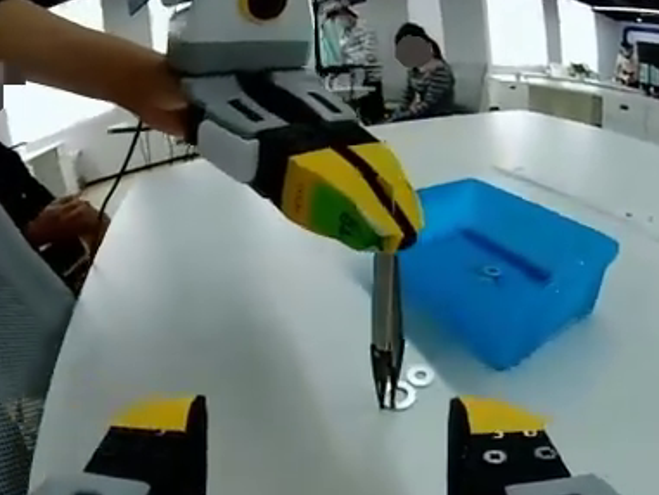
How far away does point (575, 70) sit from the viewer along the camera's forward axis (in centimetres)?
397.2

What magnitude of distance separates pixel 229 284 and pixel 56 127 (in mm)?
4869

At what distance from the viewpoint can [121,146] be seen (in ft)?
12.789

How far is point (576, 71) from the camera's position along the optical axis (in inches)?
156.42

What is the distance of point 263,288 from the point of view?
11.65 inches

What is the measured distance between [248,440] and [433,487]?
95 mm

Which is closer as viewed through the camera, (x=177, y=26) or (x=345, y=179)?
(x=345, y=179)

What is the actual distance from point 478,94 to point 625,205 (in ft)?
7.083

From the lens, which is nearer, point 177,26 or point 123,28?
point 177,26

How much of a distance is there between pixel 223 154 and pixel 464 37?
181.46 inches

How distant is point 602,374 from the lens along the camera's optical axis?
0.164 m

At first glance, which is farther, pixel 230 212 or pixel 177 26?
pixel 230 212

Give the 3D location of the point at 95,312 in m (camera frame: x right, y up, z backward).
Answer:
(-0.211, -0.060, -0.279)

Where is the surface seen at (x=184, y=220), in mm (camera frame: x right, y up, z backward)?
(-192, 34, -455)

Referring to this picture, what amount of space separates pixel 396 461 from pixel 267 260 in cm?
22.6

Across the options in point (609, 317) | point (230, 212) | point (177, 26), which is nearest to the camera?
point (177, 26)

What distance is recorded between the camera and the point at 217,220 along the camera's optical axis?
438 millimetres

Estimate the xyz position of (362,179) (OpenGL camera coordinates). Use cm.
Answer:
(1.2, 2.5, -13.3)

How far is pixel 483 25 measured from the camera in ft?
11.992

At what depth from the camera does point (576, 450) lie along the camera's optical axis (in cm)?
12.9

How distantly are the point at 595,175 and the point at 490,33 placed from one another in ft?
16.716

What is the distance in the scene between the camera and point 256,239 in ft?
1.246

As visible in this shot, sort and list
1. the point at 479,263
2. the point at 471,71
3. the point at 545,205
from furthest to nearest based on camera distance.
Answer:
the point at 471,71, the point at 545,205, the point at 479,263
